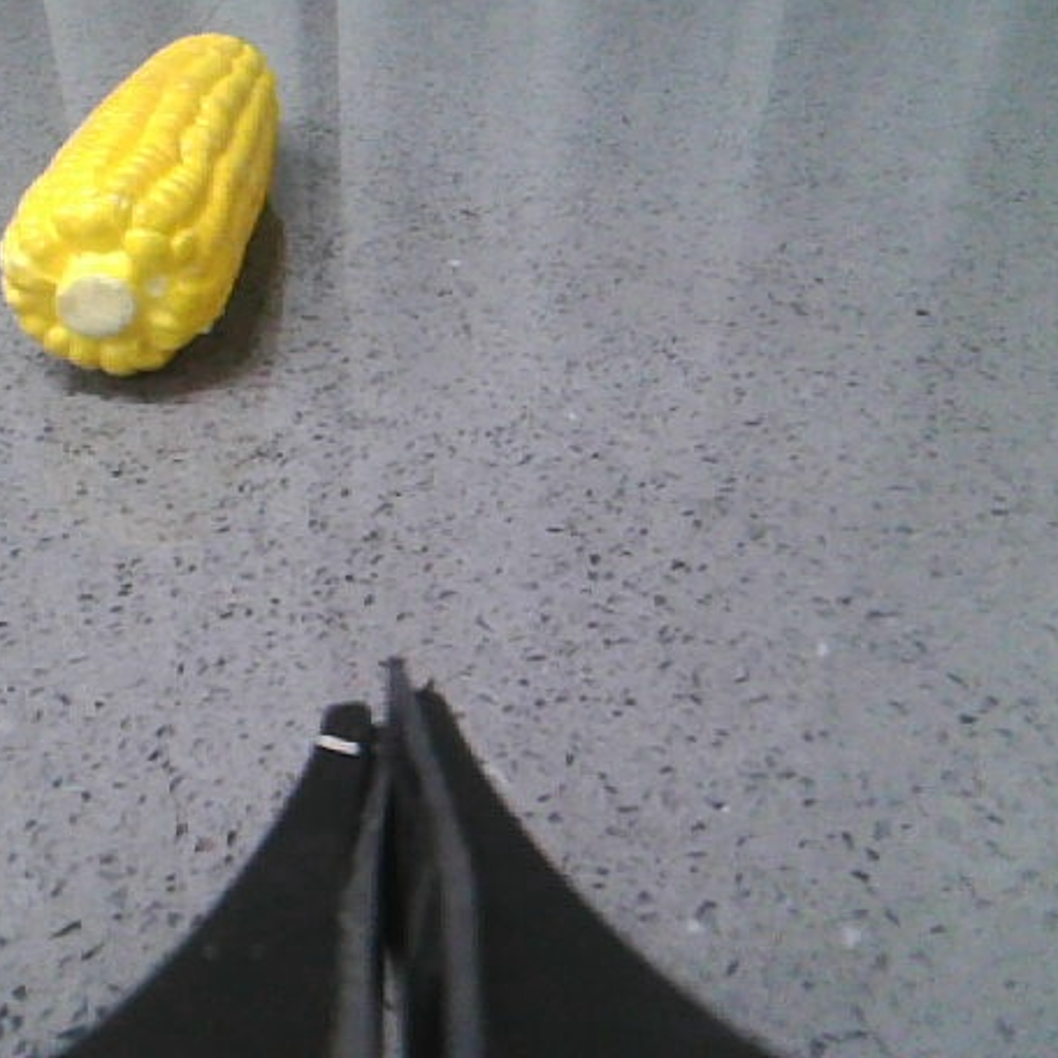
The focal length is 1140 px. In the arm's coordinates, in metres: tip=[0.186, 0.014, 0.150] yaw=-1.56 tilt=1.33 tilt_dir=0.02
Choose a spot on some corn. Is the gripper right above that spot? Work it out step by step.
Corn: pixel (124, 244)
Where the gripper would land: (417, 1018)
Error right in the image ≈ -0.053 m
Error up in the image ≈ 0.143 m
Image right, in the arm's axes = (cos(yaw), sin(yaw)) = (cos(-1.56), sin(-1.56)) = (0.011, -1.000)
Image up, in the arm's axes = (-sin(yaw), cos(yaw)) = (1.000, 0.011)
Move = error right × image right + error up × image up = -0.053 × (0.011, -1.000) + 0.143 × (1.000, 0.011) = (0.142, 0.055) m
Goal = tip + move = (0.186, 0.014) + (0.142, 0.055) = (0.328, 0.069) m
Length of the move = √(0.142² + 0.055²) = 0.152 m
Lined up (within 0.02 m)? 0.152 ≥ 0.02, so no
